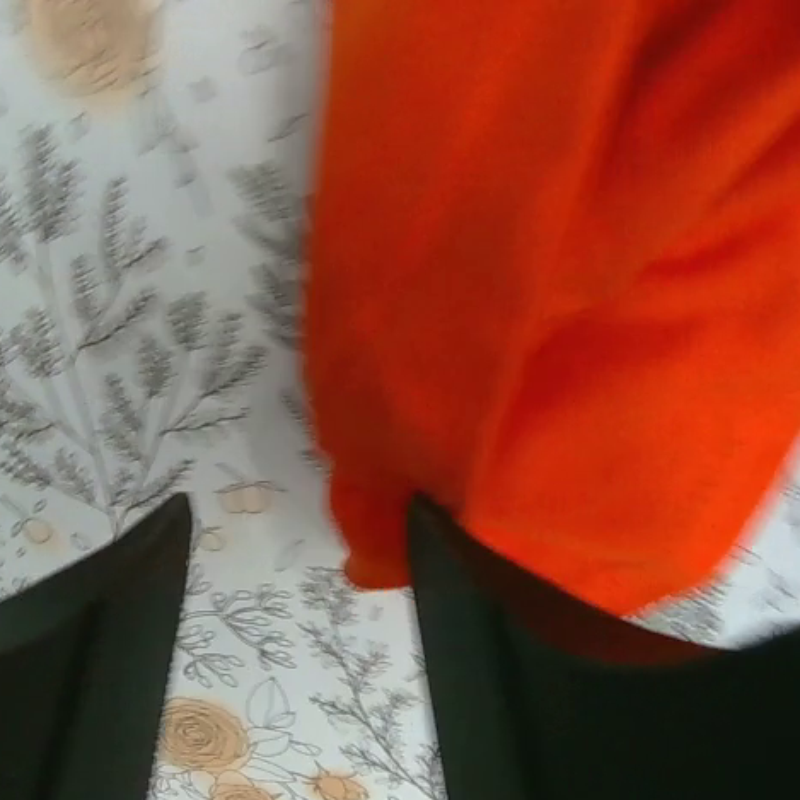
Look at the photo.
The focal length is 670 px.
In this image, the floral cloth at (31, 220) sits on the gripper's left.
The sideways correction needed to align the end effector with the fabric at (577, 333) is 6.2 centimetres right.
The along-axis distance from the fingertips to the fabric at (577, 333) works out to 2.8 centimetres.
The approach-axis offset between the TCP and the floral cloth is 5.7 centimetres.
